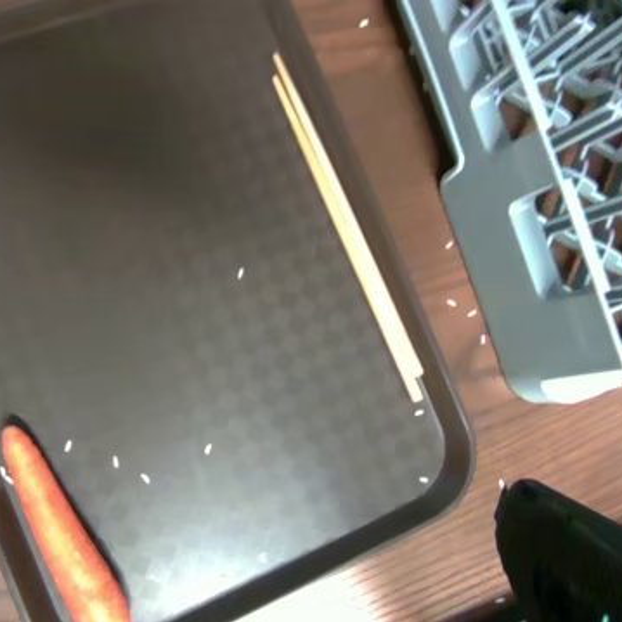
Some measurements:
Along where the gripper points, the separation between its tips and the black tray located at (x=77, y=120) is 30.8 cm.
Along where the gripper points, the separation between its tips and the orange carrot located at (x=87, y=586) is 14.4 cm.
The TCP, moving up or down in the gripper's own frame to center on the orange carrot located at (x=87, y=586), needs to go 20.5 cm down.
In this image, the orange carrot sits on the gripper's left.
